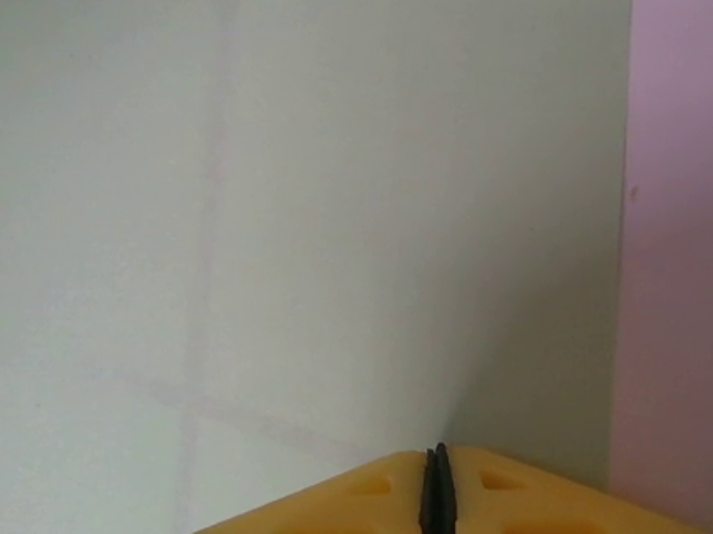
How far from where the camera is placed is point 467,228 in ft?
0.301

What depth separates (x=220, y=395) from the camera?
0.118 metres

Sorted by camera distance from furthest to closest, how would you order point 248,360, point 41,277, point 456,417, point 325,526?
point 41,277 > point 248,360 > point 456,417 > point 325,526

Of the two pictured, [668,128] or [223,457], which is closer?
[668,128]

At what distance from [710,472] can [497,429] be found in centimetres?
2.7

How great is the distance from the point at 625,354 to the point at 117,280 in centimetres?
9.4

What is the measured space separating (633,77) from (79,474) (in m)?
0.126

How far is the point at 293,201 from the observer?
0.108 metres

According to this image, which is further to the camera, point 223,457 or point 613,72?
point 223,457

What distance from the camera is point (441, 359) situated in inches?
3.74

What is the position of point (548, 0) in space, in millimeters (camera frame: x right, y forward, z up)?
(25, 84, 35)

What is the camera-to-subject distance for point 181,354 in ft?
0.402

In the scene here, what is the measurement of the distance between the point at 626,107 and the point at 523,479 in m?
0.047

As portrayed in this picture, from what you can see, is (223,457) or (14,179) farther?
(14,179)

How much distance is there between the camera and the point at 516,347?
0.291 feet

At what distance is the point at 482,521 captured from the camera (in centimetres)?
6.9

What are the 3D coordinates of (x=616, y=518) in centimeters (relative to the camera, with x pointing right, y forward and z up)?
(2.7, 6.8, -2.6)

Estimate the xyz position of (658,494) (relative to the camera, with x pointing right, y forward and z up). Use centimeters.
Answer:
(3.8, 8.0, -2.8)

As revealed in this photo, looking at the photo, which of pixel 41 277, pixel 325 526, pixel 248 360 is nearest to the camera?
pixel 325 526

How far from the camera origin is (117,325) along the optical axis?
13.1cm

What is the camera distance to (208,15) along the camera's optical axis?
0.116 metres

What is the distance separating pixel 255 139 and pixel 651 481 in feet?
0.257

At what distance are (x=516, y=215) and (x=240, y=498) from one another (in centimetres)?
6.8
